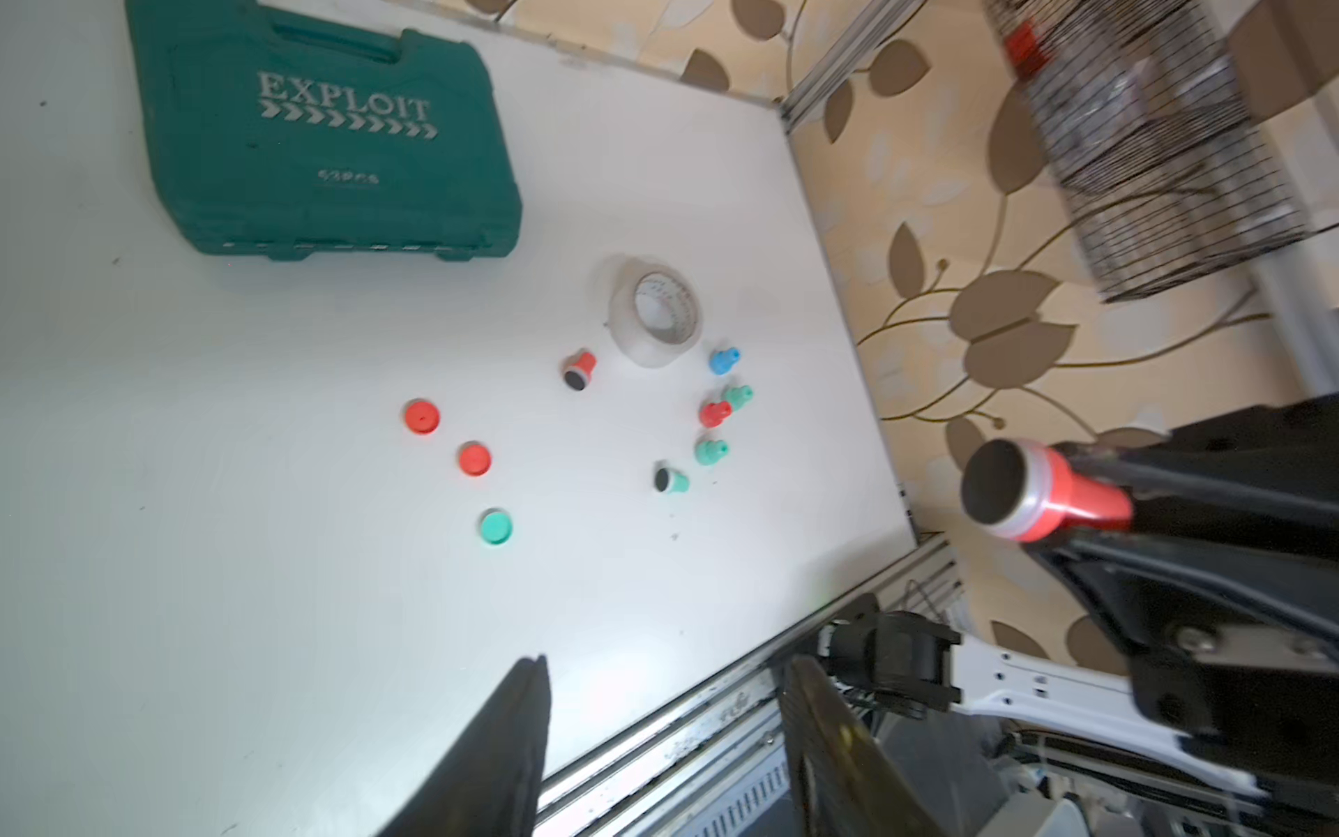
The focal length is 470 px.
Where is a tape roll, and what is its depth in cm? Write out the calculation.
Location: (653, 289)
Edges: (613, 336), (696, 297)
Span in pixels = sqrt((696 - 613)^2 + (336 - 297)^2) = 92 px
Real span ≈ 10.5 cm
Distance = focal length * real span / span in pixels = 470 * 10.5 / 92 = 53.6 cm
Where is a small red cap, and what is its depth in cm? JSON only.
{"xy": [420, 413], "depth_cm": 39.4}
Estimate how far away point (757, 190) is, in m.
0.71
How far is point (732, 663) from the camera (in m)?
0.49
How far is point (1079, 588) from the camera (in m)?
0.15
